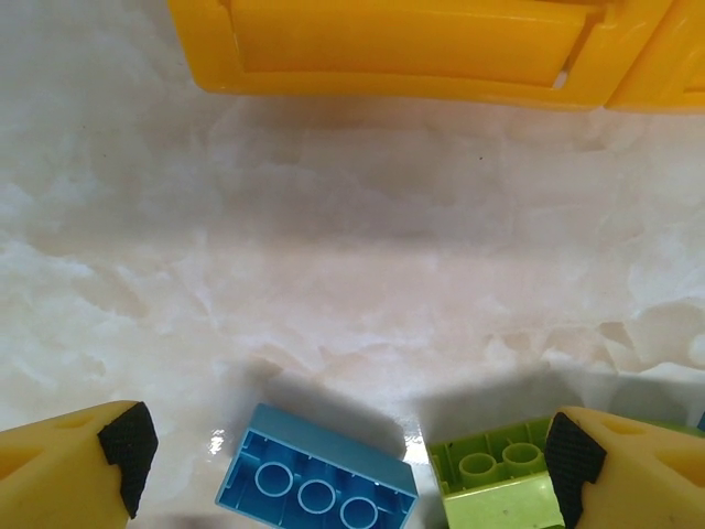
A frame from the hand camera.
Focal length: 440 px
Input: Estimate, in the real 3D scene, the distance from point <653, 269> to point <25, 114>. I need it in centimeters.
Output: 23.8 centimeters
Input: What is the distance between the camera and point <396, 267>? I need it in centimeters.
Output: Close to 16.1 centimeters.
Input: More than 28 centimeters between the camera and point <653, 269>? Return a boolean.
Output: False
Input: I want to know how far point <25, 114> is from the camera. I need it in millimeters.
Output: Roughly 156 millimeters.
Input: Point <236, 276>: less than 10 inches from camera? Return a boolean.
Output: True
